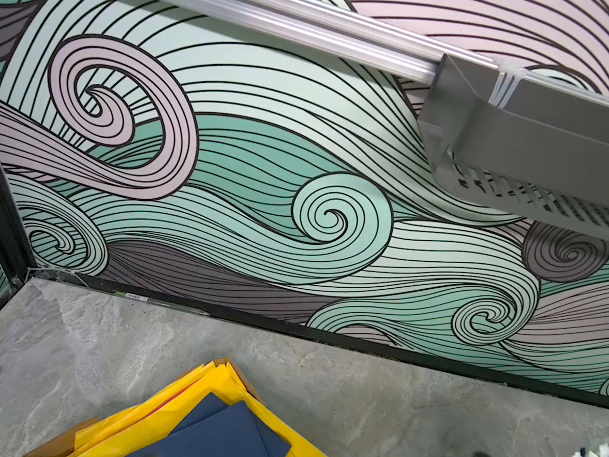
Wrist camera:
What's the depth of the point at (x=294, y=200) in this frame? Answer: Close to 0.462 metres.
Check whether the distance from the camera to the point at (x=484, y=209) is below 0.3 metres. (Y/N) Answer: N
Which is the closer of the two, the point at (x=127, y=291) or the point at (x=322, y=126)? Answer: The point at (x=322, y=126) is closest.
